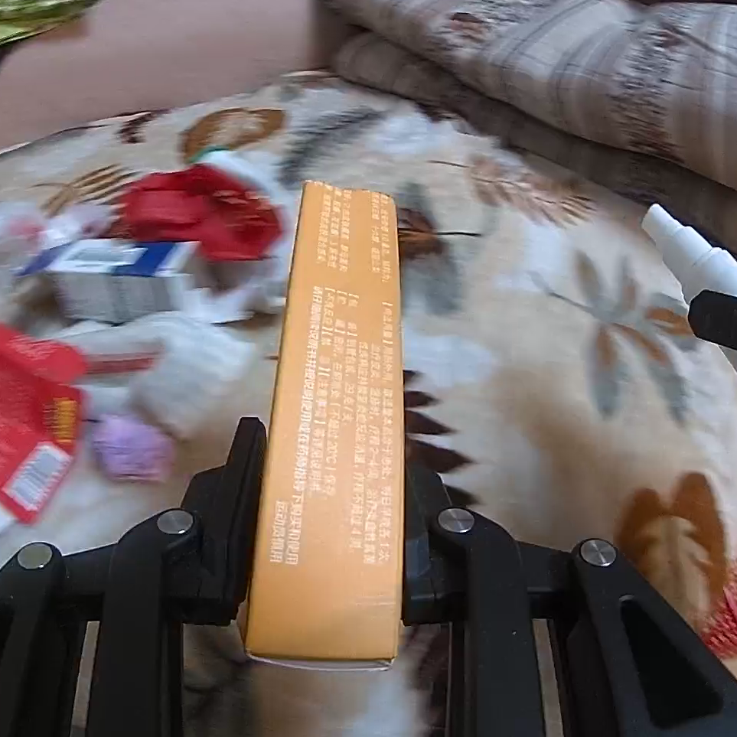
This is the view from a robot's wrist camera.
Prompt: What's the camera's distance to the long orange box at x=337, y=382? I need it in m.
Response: 0.081 metres

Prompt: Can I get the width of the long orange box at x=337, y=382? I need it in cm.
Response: 2.3 centimetres

